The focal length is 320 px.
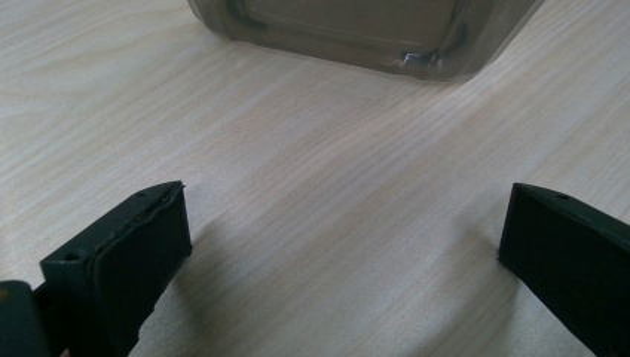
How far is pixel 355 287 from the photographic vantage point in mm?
97

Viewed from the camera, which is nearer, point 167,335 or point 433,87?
point 167,335

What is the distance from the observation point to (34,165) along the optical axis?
11.2cm

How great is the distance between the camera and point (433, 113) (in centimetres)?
12.4

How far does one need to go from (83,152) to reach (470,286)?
0.138 meters

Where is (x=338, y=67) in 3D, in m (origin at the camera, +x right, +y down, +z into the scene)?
(0.009, -0.046, 0.133)

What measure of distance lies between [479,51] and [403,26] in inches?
1.33

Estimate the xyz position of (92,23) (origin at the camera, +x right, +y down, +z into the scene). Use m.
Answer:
(-0.099, -0.069, 0.142)

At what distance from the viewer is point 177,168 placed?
0.368 ft

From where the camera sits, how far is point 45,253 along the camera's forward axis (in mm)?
99

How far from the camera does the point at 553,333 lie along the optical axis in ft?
0.305

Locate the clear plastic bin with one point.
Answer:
[357, 37]

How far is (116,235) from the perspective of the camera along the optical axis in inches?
2.41

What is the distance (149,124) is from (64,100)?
3.7cm

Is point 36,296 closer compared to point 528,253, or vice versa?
point 36,296

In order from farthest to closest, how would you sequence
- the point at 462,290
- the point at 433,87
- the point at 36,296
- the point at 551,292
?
the point at 433,87 > the point at 462,290 > the point at 551,292 > the point at 36,296

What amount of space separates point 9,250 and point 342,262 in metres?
0.103

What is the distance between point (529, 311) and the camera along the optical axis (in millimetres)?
95
